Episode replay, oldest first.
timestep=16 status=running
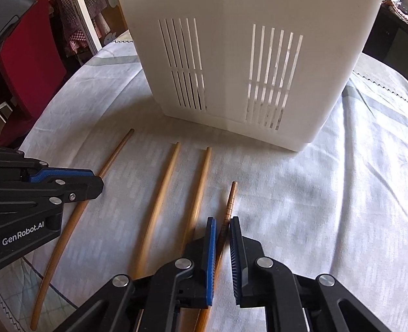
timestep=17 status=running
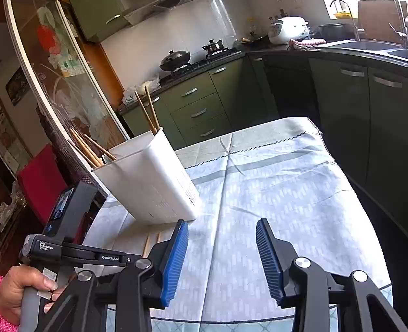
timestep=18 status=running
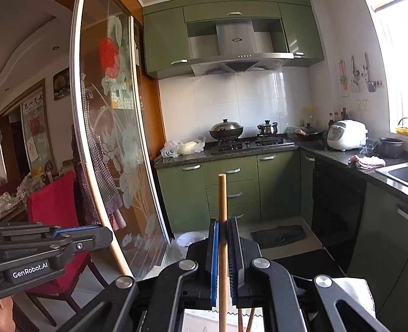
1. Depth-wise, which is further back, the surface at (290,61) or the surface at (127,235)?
Looking at the surface at (290,61) and the surface at (127,235), the one further back is the surface at (290,61).
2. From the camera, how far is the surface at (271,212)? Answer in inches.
From the lens, the surface at (271,212) is about 71 inches away.
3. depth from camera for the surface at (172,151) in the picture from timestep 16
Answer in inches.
The camera is separated from the surface at (172,151) in the picture from timestep 16 by 6 inches.
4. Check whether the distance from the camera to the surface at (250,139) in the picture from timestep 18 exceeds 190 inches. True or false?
false
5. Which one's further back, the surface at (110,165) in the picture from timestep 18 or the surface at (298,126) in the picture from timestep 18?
For the surface at (110,165) in the picture from timestep 18 versus the surface at (298,126) in the picture from timestep 18, the deeper object is the surface at (298,126) in the picture from timestep 18.
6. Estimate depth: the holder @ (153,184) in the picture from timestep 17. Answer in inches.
The photo places the holder @ (153,184) in the picture from timestep 17 at a depth of 12 inches.
